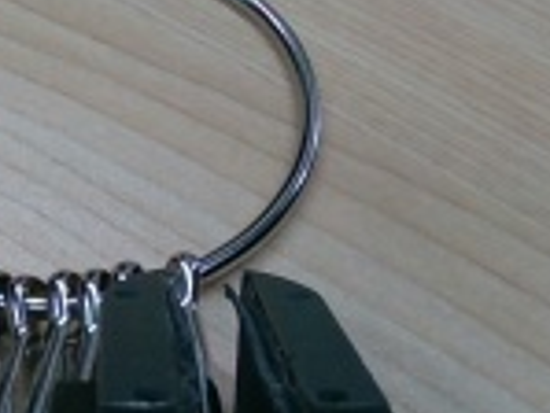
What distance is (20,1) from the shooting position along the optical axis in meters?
0.156

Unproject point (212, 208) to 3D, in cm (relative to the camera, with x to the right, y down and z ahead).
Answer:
(-1.1, 0.0, 13.6)

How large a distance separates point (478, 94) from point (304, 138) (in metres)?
0.036

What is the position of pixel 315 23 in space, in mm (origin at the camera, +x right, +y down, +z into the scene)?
(7, -35, 164)

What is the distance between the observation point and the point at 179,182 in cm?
13.8

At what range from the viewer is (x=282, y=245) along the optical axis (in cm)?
13.5

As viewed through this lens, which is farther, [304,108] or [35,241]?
[304,108]

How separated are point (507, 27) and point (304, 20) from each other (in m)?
0.040

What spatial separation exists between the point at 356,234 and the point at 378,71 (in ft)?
0.122

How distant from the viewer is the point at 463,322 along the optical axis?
13.2 centimetres

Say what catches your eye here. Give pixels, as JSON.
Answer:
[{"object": "key ring", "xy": [68, 123]}]

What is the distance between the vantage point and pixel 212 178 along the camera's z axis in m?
0.140

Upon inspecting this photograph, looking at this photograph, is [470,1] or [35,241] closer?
[35,241]

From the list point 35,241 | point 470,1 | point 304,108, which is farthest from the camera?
point 470,1

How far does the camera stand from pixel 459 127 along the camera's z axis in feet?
0.509

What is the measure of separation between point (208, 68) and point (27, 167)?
0.131ft

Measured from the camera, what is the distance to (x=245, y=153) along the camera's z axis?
5.67 inches

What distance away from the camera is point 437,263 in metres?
0.138
